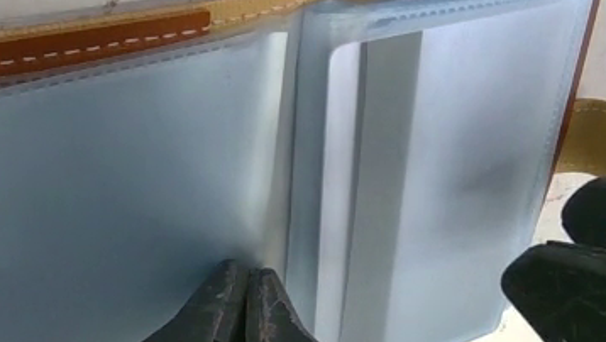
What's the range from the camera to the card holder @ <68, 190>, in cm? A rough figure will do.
11 cm
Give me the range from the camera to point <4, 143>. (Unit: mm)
104 mm
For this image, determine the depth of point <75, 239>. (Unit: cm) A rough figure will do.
12 cm
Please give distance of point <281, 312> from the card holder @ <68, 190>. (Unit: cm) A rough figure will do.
4 cm
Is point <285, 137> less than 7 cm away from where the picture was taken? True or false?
false
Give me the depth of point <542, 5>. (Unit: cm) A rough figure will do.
15 cm
